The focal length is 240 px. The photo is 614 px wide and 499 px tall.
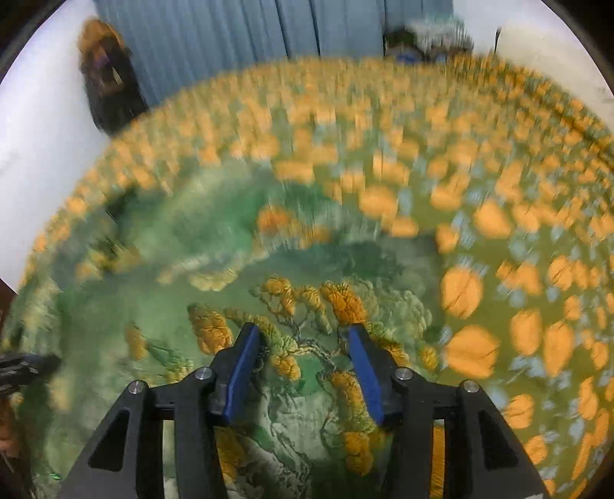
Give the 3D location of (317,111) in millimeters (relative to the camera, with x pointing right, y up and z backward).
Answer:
(30, 304, -395)

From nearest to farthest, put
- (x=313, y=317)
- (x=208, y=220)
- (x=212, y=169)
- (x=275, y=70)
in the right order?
(x=313, y=317), (x=208, y=220), (x=212, y=169), (x=275, y=70)

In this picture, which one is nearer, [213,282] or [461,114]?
[213,282]

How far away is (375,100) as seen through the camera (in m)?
0.423

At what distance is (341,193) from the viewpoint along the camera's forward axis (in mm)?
232

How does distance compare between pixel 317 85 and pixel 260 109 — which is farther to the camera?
pixel 317 85

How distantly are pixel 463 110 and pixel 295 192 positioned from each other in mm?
569

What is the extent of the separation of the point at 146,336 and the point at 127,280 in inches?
2.45

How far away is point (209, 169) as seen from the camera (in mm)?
232

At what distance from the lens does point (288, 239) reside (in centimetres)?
14.8

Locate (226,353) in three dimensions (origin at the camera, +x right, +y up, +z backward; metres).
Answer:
(-0.029, -0.034, -0.083)

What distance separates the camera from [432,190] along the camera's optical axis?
0.724 feet

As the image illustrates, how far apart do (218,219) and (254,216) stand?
33 millimetres

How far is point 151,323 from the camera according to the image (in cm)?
11.6

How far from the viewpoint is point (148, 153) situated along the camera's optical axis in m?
0.425

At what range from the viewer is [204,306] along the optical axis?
0.117 m

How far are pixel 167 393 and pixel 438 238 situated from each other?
215mm

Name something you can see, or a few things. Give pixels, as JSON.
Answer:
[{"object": "garment", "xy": [307, 307]}]
